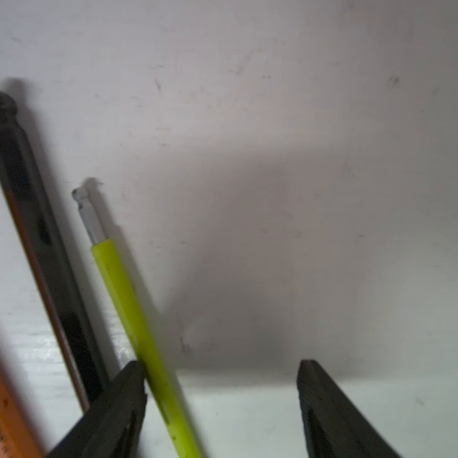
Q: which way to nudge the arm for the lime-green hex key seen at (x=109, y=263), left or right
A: left
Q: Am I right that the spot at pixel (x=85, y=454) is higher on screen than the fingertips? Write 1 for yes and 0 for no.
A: 0
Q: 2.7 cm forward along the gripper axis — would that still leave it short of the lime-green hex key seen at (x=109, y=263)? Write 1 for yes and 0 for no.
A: 0
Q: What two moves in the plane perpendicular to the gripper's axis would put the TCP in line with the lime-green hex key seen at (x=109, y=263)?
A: left by 4.0 cm / up by 3.6 cm
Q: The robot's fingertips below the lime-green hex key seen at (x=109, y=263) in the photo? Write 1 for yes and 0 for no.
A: 1
